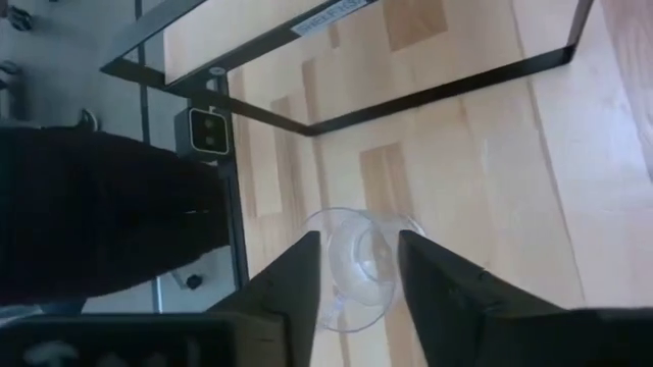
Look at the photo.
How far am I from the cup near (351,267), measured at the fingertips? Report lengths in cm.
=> around 18 centimeters
